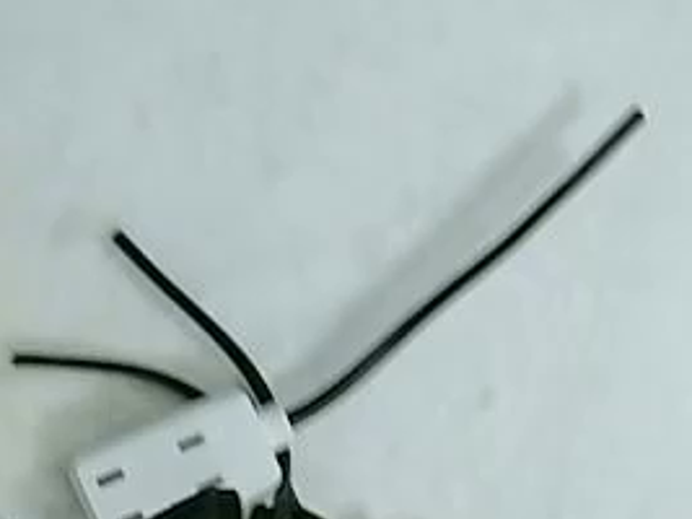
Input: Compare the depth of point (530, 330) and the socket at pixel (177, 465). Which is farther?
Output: point (530, 330)
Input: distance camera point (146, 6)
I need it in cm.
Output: 33.5
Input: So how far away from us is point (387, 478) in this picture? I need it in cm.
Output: 32.0
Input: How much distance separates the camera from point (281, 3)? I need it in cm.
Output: 34.3
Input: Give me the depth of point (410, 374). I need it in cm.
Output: 32.8
